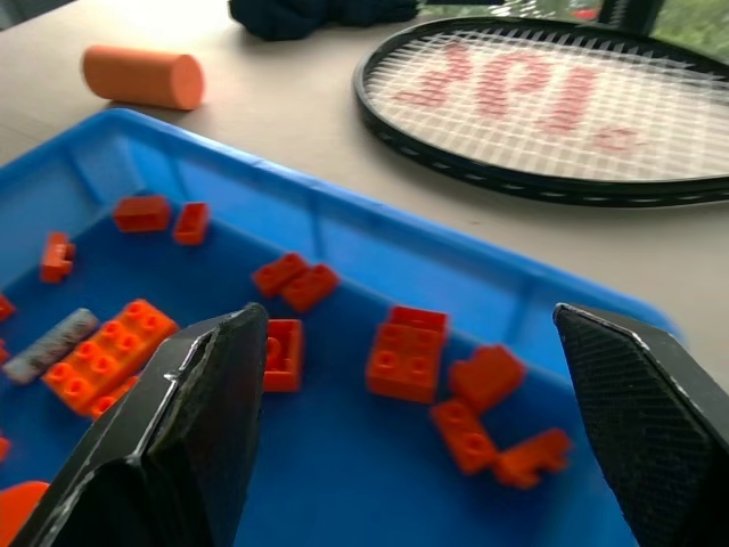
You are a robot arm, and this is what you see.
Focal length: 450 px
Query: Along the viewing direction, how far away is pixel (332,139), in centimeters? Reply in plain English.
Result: From the lens, pixel (332,139) is about 35.3cm away.
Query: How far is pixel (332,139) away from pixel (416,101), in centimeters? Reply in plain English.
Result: distance from pixel (332,139) to pixel (416,101) is roughly 7.9cm
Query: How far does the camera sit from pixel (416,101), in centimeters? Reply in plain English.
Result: In this image, the depth of pixel (416,101) is roughly 36.9cm.
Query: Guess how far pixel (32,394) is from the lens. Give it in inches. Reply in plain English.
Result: From where the picture was taken, pixel (32,394) is about 8.8in away.
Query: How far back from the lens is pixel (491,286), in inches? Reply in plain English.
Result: From the viewpoint of this photo, pixel (491,286) is 7.9in away.
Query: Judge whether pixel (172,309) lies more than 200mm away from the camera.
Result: Yep.
